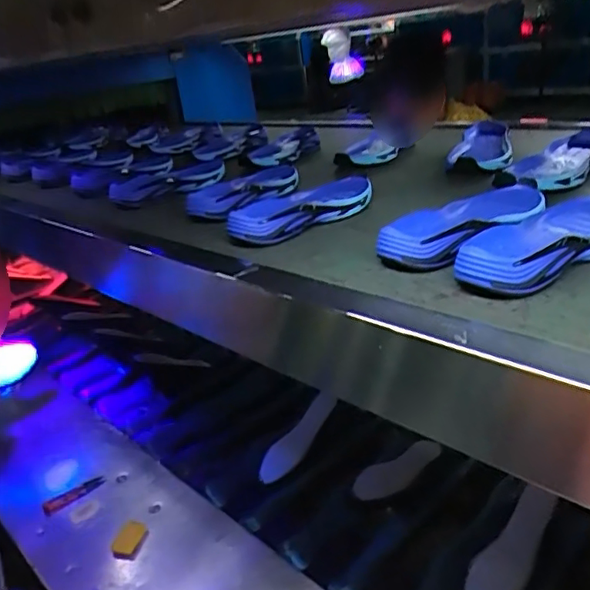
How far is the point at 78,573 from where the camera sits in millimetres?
801

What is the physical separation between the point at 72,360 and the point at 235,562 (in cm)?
78.4

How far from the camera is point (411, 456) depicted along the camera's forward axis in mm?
929

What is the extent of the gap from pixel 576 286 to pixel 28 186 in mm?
1108

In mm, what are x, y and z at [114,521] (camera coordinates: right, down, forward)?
(-280, 352, 882)

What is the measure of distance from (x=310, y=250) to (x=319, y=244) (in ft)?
0.07

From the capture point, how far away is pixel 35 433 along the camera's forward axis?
1.11 m

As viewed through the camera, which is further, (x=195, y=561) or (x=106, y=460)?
(x=106, y=460)

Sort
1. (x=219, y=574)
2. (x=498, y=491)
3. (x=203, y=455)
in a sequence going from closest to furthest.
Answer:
1. (x=219, y=574)
2. (x=498, y=491)
3. (x=203, y=455)

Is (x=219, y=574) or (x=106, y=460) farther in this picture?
(x=106, y=460)

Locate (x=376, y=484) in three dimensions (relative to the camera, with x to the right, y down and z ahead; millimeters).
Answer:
(122, 285, 853)

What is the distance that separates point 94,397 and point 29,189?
0.48 metres

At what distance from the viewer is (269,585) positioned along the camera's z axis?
0.75m

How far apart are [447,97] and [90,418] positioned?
1303 mm

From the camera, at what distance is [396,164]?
949 mm

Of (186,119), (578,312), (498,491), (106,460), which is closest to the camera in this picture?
(578,312)

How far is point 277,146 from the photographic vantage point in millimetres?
1134

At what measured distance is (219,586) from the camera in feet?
2.50

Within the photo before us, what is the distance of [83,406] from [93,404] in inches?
0.97

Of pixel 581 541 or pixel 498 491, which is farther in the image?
pixel 498 491

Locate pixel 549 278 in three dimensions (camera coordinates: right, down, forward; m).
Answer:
(0.214, -0.014, 0.477)

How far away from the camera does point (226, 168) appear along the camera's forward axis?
108.1 cm

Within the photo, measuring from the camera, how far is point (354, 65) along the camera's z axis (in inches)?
62.40
